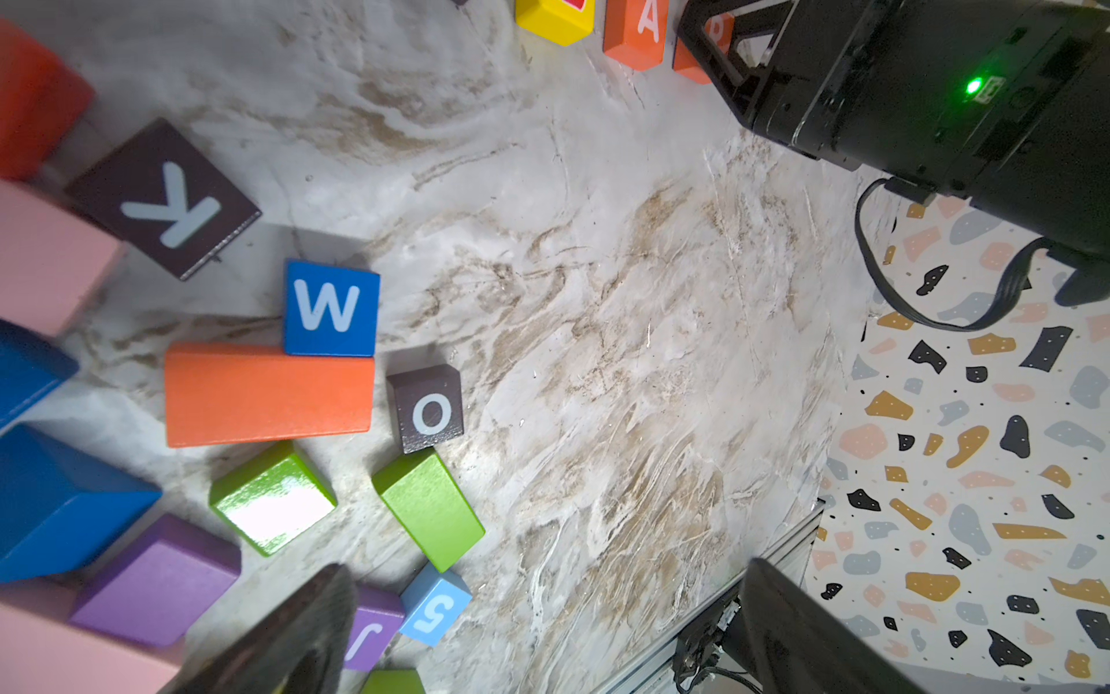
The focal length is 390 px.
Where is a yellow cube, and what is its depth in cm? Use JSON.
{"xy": [552, 25], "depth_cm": 16.4}
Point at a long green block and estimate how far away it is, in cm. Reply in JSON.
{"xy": [418, 490], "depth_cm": 17.6}
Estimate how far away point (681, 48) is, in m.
0.217
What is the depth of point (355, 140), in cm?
14.2
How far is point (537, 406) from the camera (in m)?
0.226
